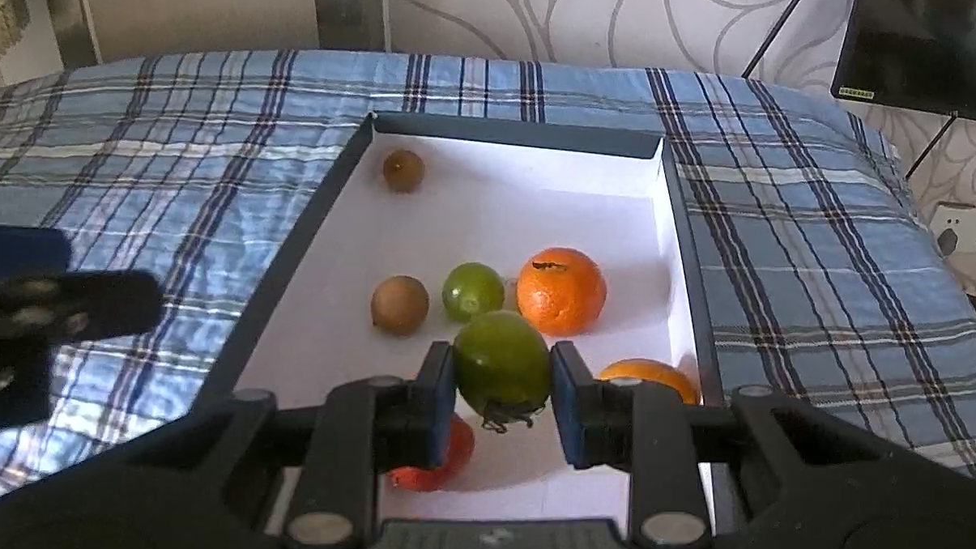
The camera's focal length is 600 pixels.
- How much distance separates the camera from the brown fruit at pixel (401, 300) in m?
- about 0.245m
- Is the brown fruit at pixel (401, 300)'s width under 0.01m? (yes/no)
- no
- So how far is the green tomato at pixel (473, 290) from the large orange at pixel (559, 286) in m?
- about 0.036m
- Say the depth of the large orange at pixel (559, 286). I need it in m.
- about 0.242m
